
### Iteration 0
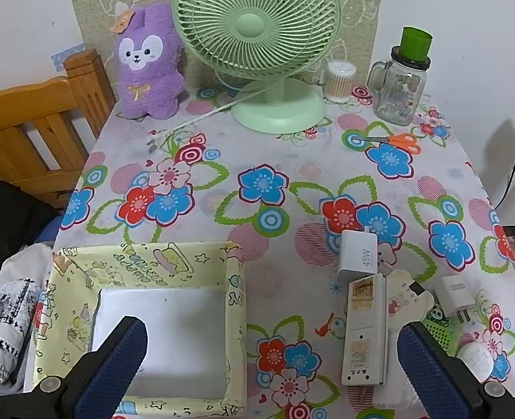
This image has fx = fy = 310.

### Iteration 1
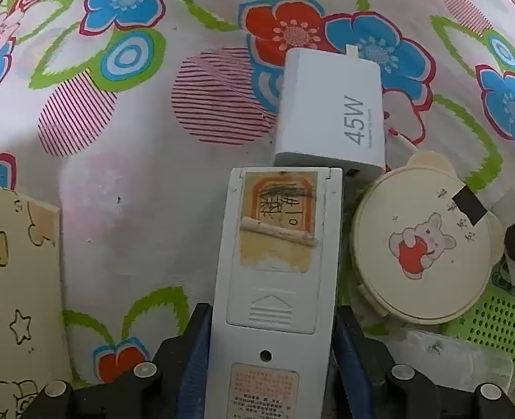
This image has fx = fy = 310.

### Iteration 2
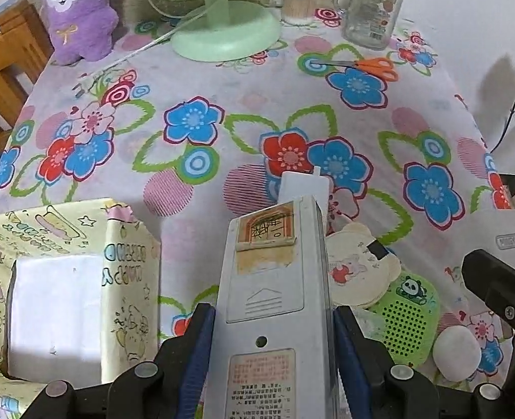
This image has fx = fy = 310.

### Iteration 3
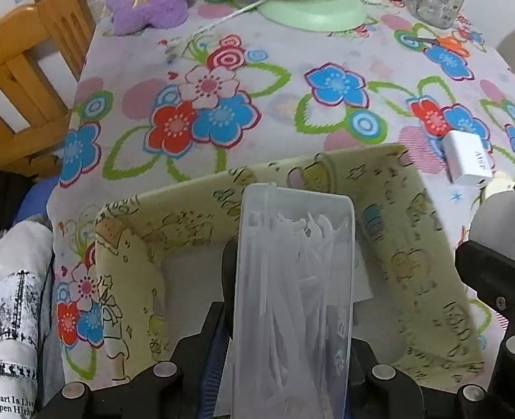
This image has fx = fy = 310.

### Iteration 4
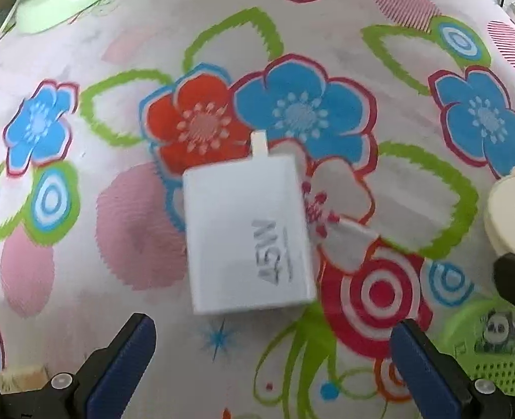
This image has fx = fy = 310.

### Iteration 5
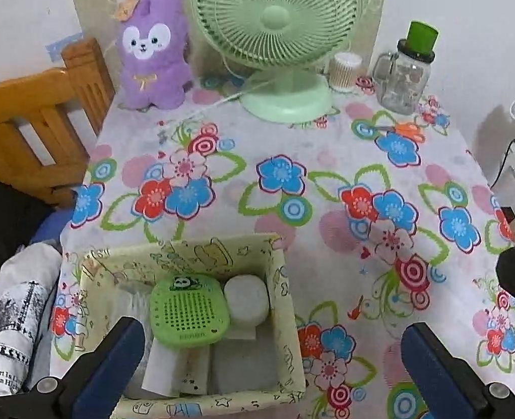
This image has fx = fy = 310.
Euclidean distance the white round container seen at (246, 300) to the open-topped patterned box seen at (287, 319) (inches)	2.3
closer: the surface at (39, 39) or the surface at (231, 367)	surface at (231, 367)
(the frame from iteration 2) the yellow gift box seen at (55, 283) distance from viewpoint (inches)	10.3
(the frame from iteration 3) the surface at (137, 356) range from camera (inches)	5.8
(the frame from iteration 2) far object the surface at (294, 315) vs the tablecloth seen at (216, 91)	tablecloth seen at (216, 91)
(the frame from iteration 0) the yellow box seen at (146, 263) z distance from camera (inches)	11.7
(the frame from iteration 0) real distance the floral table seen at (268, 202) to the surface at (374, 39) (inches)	16.6
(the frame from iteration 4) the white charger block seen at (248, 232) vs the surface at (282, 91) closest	white charger block seen at (248, 232)
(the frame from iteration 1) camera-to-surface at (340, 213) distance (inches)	4.2
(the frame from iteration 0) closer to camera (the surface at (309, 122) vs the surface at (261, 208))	surface at (261, 208)
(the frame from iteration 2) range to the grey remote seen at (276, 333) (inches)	3.9
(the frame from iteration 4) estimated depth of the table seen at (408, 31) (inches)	6.3
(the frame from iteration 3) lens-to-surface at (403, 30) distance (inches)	15.6
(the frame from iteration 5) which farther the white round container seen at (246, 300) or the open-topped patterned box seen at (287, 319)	white round container
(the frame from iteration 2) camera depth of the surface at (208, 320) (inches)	4.2
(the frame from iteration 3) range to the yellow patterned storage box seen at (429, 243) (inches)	6.4
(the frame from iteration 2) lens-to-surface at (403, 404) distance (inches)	2.4
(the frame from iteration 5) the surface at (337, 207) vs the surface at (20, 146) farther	surface at (20, 146)
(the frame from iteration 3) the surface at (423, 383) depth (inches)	5.2
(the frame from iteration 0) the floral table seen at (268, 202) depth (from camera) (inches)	16.9
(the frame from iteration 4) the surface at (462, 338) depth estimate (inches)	4.3
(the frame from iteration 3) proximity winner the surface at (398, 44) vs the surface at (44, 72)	surface at (398, 44)
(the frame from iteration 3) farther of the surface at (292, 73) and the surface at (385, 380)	surface at (292, 73)
